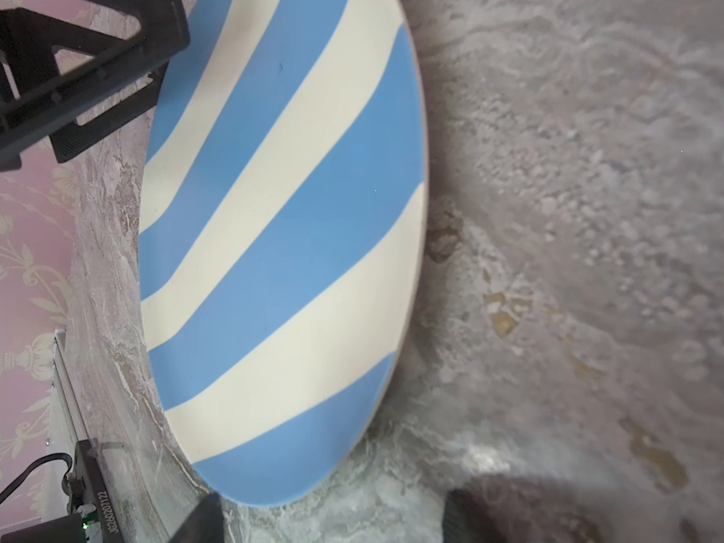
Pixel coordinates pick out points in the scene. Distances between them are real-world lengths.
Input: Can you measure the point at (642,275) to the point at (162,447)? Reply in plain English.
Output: Straight-line distance, the point at (642,275) to the point at (162,447): 24.9 centimetres.
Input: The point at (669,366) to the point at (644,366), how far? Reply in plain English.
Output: The real-world distance between the point at (669,366) and the point at (644,366) is approximately 0.3 centimetres.
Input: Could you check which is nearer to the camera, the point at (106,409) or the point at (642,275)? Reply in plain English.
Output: Of the point at (106,409) and the point at (642,275), the camera is closer to the point at (642,275).
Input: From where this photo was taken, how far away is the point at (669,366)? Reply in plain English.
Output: The camera is separated from the point at (669,366) by 7.3 centimetres.
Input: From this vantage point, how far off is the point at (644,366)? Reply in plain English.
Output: Relative to the camera, the point at (644,366) sits at a depth of 7.5 centimetres.
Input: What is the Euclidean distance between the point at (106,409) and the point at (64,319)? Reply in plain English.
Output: The vector from the point at (106,409) to the point at (64,319) has a length of 27.3 centimetres.
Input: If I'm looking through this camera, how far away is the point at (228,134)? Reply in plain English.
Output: The point at (228,134) sits 17.0 centimetres from the camera.
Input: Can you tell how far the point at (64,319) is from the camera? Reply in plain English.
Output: The z-distance from the camera to the point at (64,319) is 51.8 centimetres.
